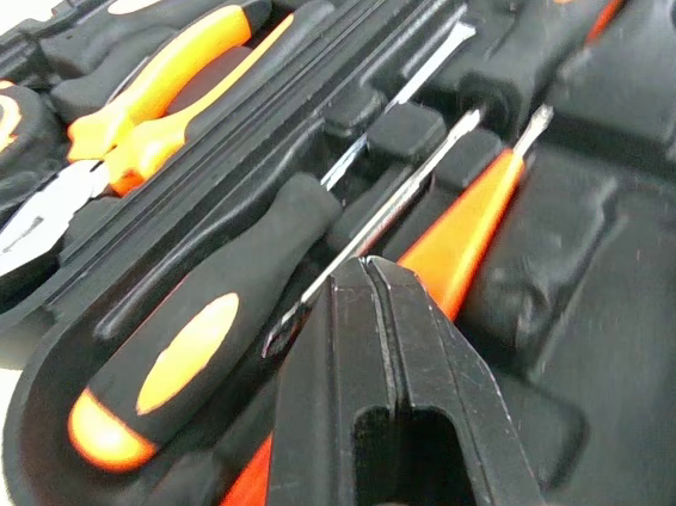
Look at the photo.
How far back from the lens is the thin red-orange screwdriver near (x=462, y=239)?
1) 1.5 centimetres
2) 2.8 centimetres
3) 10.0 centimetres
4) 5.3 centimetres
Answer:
3
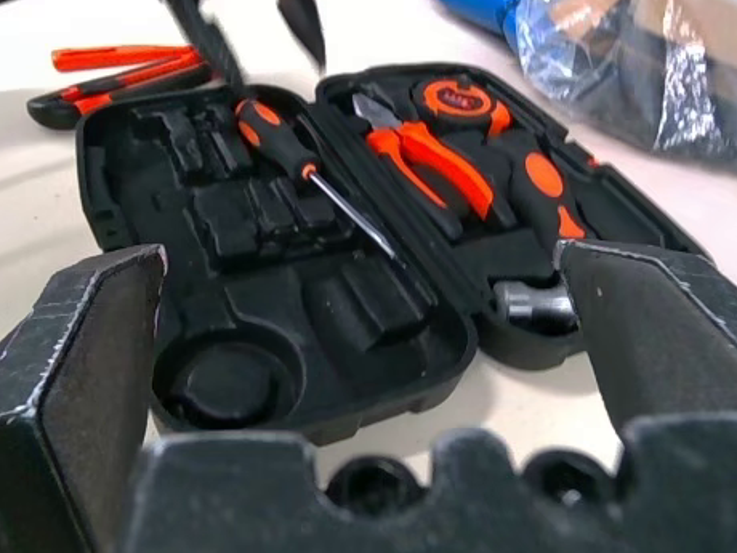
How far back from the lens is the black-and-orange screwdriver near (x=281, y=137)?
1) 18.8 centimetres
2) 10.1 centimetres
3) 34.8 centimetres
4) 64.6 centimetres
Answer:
3
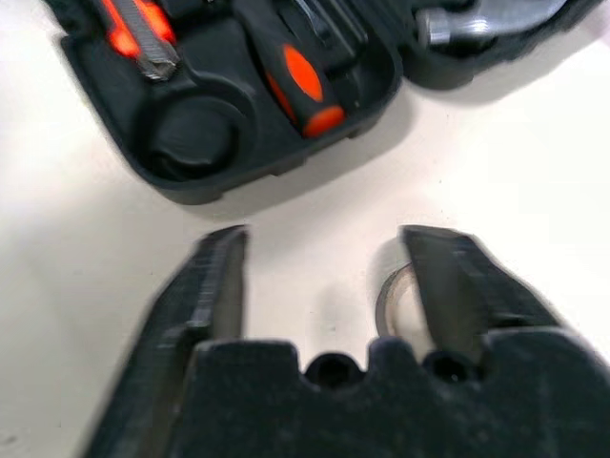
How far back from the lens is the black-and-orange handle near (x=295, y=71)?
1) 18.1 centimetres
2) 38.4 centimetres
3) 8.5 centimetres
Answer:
1
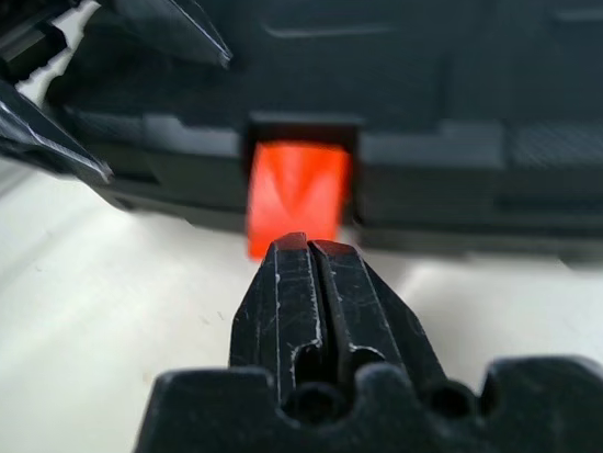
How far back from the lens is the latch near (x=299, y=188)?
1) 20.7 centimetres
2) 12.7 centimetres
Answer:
2
